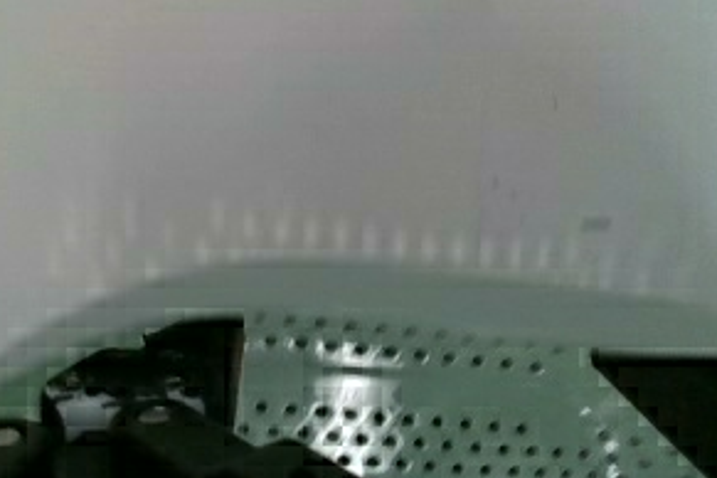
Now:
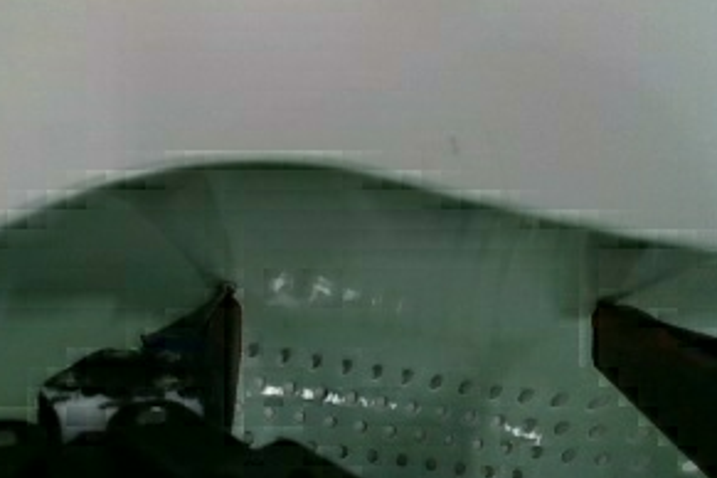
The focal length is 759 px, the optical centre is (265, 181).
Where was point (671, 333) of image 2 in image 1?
on the gripper
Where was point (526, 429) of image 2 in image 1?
out of view
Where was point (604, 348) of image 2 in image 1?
moved
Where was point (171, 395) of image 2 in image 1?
on the gripper
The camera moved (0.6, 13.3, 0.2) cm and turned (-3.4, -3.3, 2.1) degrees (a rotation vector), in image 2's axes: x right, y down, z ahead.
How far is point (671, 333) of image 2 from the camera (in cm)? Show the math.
In image 1: it moves with the camera, so can't triangulate
Depth by eye ≈ 14.3 cm
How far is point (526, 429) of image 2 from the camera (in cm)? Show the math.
In image 1: out of view, so can't triangulate
Depth by eye ≈ 18.5 cm
